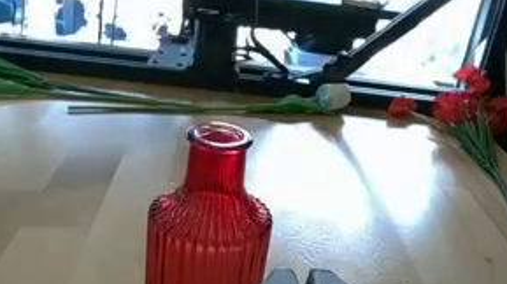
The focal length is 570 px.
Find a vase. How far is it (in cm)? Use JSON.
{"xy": [207, 246], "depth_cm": 25.4}
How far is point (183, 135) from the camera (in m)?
0.58
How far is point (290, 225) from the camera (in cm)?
45.1
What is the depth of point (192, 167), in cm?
26.0
